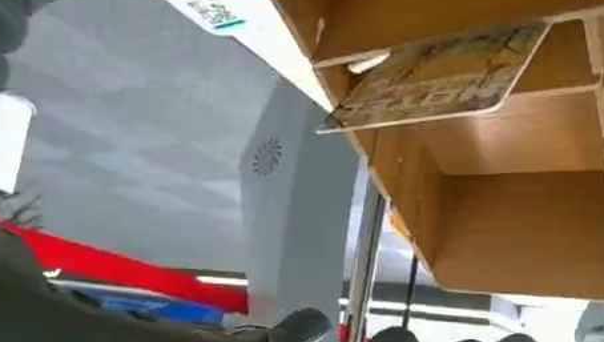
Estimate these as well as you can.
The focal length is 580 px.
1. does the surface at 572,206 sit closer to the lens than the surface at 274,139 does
yes
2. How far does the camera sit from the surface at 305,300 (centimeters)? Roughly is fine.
121
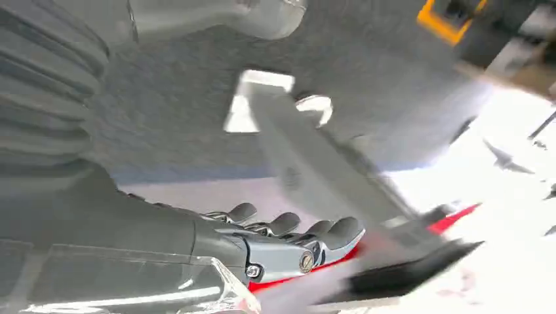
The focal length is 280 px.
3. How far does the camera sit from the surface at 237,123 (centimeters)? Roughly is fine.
142
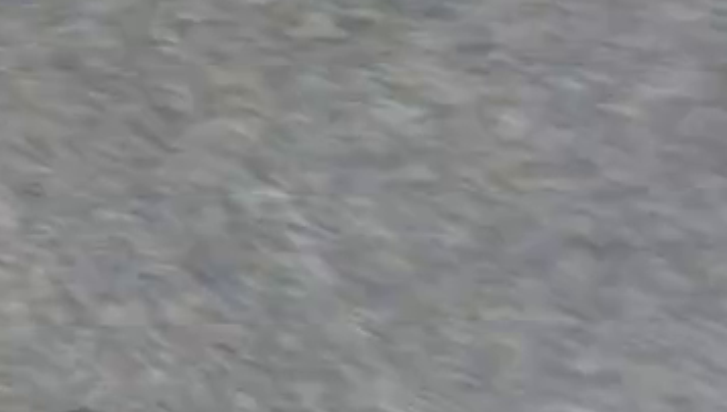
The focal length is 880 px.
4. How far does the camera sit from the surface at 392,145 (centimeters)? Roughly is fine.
68
